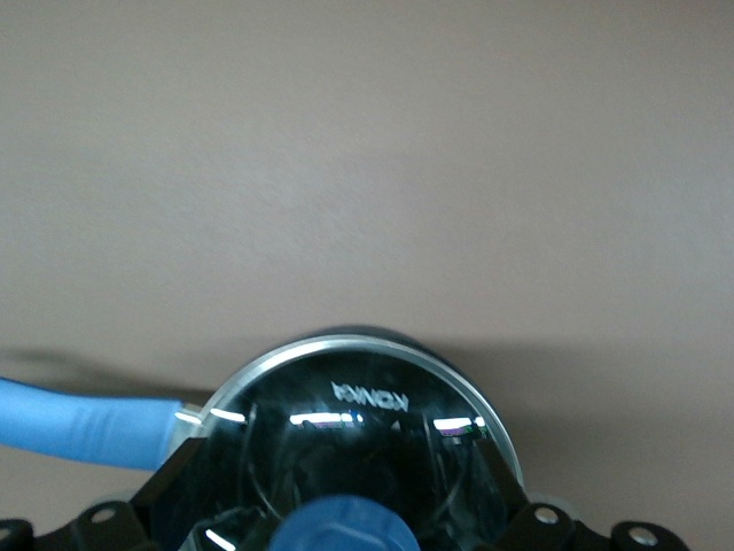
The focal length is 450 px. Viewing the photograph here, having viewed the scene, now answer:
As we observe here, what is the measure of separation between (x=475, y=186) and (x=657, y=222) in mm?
127

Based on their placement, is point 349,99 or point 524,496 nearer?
point 524,496

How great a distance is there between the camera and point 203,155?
29.8cm

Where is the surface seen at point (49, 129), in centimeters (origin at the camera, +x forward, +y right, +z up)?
(29.7, -21.6, 10.2)

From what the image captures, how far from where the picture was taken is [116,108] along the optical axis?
29.6 centimetres

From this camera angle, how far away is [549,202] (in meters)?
0.30

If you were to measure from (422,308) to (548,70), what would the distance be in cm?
17.9

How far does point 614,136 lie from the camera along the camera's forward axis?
0.970 feet

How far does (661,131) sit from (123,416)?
0.37m

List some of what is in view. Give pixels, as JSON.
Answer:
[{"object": "glass lid", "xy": [367, 418]}]

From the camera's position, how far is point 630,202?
29.9cm

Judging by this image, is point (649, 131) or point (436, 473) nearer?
point (436, 473)

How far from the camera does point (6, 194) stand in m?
0.30

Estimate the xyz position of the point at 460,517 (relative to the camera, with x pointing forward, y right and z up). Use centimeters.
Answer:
(21.1, 4.3, -11.3)

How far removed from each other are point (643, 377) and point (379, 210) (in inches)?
8.51

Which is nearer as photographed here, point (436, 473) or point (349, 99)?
point (436, 473)

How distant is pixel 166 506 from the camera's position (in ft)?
0.39

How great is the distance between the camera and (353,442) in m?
0.21
